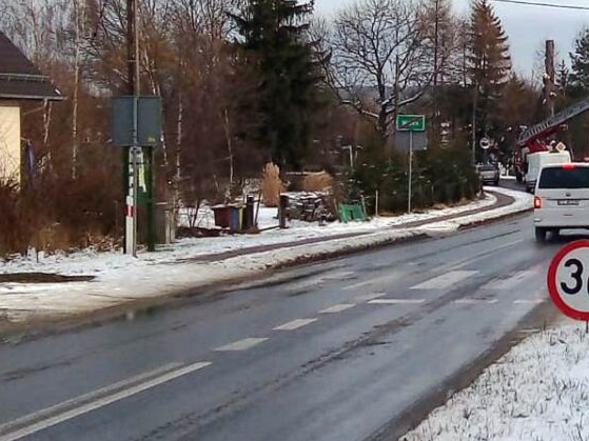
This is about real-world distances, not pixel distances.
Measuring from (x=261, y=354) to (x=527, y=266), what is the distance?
11.7 meters

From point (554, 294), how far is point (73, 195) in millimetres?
16521

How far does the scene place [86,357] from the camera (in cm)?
1312

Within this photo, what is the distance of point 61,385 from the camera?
37.4ft

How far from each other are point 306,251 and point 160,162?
184 inches

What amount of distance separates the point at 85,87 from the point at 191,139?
662 inches

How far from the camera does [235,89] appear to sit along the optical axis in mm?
55415

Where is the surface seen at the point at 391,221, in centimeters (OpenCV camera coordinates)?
(322, 4, 4141)

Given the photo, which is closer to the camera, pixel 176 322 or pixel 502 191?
pixel 176 322

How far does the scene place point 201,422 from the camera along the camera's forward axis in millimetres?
9704

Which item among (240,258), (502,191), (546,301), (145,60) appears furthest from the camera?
(502,191)

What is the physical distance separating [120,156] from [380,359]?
16432mm

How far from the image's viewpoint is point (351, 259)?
88.3 feet

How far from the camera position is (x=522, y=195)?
233 ft

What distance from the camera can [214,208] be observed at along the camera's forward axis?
3348cm

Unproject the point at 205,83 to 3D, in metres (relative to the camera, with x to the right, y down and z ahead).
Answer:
(-3.86, -6.00, 55.13)

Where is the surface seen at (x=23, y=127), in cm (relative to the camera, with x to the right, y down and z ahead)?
(-1025, -353, 4838)

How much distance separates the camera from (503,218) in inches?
1807

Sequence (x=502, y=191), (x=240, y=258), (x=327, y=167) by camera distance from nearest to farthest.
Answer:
1. (x=240, y=258)
2. (x=327, y=167)
3. (x=502, y=191)

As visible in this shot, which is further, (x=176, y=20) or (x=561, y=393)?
(x=176, y=20)

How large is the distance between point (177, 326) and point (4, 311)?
2.94 meters

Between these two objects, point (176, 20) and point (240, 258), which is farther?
point (176, 20)

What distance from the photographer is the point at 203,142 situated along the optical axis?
4629 cm
